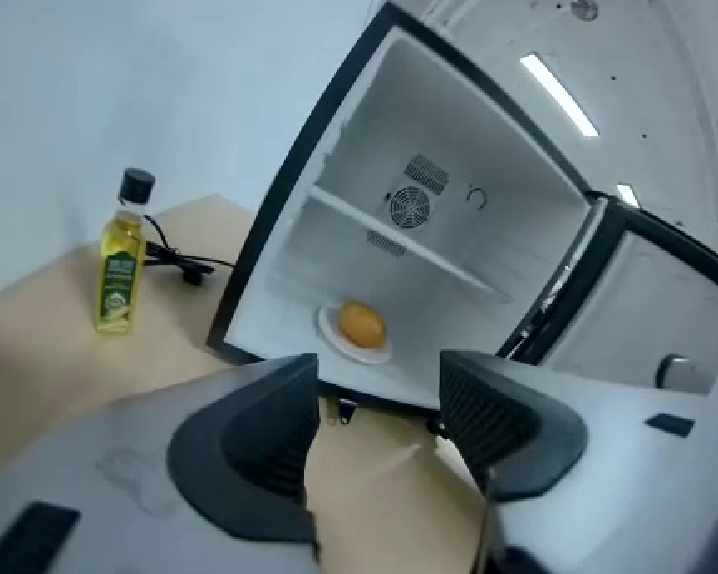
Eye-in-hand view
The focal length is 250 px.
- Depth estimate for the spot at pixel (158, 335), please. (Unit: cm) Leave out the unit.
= 29.6
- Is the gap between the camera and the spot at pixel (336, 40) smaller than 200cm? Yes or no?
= yes
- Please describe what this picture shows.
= A two-fingered gripper is positioned before an open small refrigerator containing a rounded yellowish-brown item on a white plate, with a bottle of yellow liquid standing on the tabletop to the left.
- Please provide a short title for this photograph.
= Robot Gripper Facing an Open Refrigerator
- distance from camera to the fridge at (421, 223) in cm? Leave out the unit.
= 45.8
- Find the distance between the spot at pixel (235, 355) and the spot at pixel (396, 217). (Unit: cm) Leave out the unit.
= 34.3
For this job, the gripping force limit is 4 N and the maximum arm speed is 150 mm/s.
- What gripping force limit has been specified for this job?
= The specified gripping force limit is 4 N.
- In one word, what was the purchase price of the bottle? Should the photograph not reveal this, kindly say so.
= Unknown
